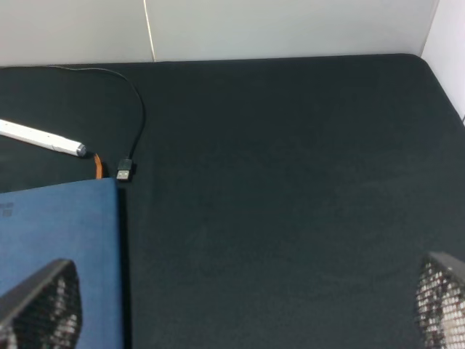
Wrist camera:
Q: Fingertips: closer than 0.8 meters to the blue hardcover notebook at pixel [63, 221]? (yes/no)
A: Yes.
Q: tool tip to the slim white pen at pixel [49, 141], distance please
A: Roughly 0.434 meters.
